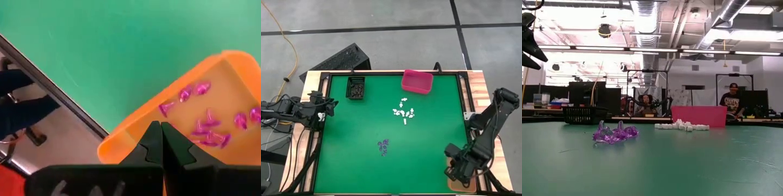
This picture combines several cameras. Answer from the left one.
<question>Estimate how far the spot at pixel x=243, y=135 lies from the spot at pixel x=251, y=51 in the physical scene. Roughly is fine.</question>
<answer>10 centimetres</answer>
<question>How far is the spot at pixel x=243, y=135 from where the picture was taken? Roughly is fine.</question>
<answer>21 centimetres</answer>
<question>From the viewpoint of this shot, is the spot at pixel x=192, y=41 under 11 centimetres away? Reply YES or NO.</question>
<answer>NO</answer>
